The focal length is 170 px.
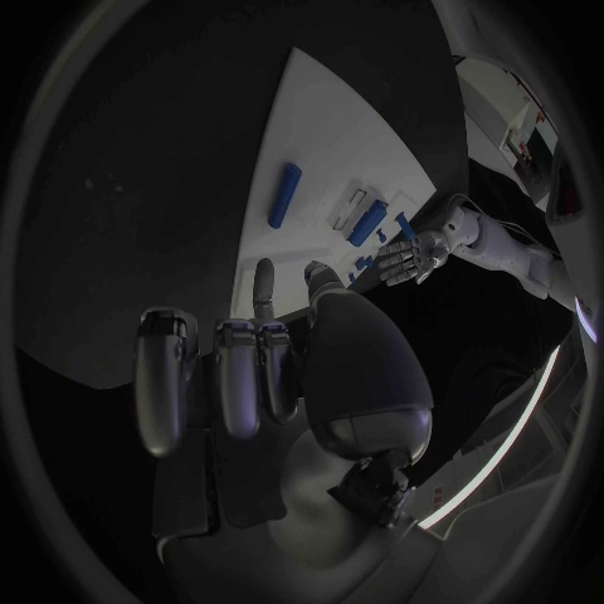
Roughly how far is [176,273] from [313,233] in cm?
17.7

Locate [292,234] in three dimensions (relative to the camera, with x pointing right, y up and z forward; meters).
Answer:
(-0.006, 0.066, 0.203)

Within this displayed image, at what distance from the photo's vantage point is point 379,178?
0.583ft

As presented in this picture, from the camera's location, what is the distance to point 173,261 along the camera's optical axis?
148mm

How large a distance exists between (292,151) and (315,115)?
0.029 metres

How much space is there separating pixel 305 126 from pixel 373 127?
0.073 metres

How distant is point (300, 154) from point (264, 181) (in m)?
0.034

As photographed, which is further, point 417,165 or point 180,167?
point 417,165

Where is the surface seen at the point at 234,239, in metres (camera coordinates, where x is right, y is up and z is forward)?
(-0.067, 0.053, 0.169)

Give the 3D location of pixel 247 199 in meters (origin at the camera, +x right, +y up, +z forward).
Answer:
(-0.045, 0.073, 0.136)

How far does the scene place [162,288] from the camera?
0.565 ft

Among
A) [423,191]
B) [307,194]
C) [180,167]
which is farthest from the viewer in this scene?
[423,191]

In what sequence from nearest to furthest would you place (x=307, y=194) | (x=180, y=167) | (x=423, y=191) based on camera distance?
(x=180, y=167), (x=307, y=194), (x=423, y=191)

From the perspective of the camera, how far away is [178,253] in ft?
0.474

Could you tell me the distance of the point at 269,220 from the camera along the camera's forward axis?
0.490 feet

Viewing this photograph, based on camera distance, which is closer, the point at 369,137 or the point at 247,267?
the point at 369,137

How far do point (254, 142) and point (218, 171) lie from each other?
0.105ft

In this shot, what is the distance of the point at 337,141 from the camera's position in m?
0.120

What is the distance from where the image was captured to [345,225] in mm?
231

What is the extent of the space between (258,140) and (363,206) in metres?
0.167

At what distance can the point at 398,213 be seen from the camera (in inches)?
10.52

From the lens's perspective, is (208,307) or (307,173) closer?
(307,173)

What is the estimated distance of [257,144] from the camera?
101mm
